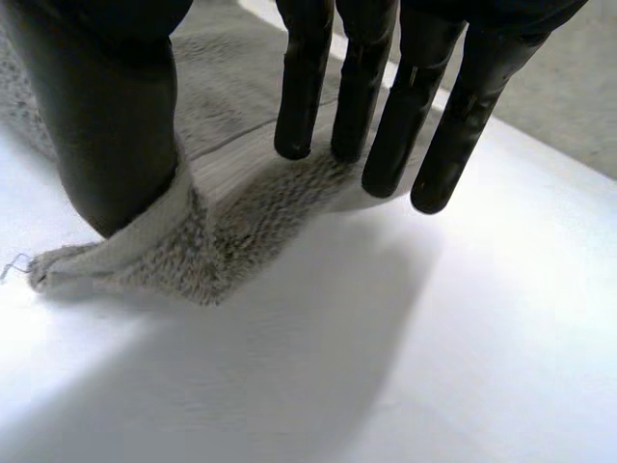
the spot at [540, 93] depth from viewpoint = 524 millimetres
range to the spot at [599, 197] = 465 millimetres
the spot at [601, 141] z-depth = 510 millimetres
the spot at [500, 148] camera depth = 481 millimetres
farthest of the spot at [529, 205] and the spot at [567, 52] = the spot at [567, 52]
the spot at [561, 53] distance from viewpoint = 496 millimetres
straight-line distance the spot at [529, 205] to the spot at [567, 52] = 246 millimetres
